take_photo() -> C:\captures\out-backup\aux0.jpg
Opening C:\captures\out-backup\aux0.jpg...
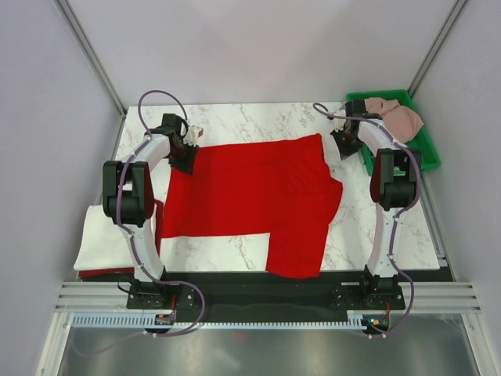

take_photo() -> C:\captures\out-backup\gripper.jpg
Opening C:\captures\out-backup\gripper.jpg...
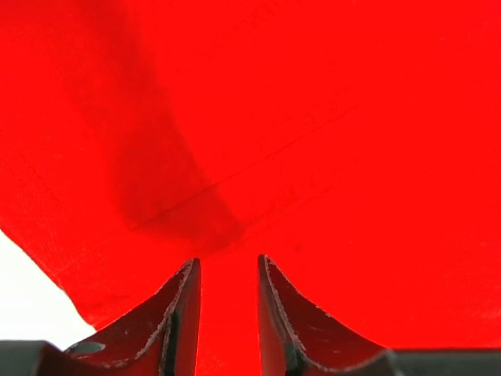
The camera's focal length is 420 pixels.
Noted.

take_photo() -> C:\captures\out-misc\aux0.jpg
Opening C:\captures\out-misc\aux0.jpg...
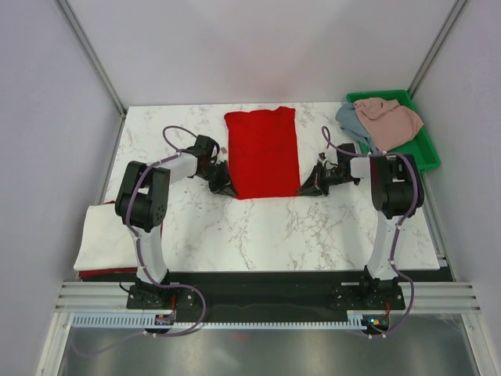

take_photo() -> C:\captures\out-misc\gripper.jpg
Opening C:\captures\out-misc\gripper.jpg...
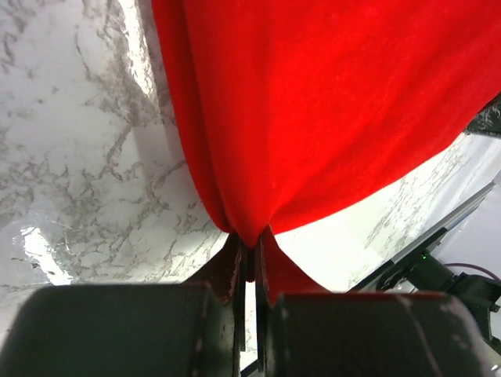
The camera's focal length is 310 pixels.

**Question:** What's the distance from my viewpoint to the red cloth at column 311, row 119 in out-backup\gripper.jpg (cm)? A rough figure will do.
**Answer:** 15

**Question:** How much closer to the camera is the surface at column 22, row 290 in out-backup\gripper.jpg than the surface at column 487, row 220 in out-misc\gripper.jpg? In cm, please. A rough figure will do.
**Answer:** 56

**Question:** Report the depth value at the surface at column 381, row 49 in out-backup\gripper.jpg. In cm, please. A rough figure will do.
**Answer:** 14

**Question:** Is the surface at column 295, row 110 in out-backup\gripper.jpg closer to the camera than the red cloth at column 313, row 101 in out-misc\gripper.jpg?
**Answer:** no

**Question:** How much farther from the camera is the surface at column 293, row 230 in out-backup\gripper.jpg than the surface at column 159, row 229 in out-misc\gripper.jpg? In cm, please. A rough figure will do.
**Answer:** 5

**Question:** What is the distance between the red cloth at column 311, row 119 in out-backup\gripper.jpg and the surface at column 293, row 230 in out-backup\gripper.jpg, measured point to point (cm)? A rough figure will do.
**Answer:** 5

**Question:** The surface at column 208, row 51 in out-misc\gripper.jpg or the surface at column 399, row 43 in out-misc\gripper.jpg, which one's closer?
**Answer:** surface at column 208, row 51 in out-misc\gripper.jpg

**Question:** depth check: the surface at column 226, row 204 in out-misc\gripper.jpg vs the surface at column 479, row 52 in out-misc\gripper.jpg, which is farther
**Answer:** surface at column 479, row 52 in out-misc\gripper.jpg

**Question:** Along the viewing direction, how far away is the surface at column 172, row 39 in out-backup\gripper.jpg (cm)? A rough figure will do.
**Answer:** 14

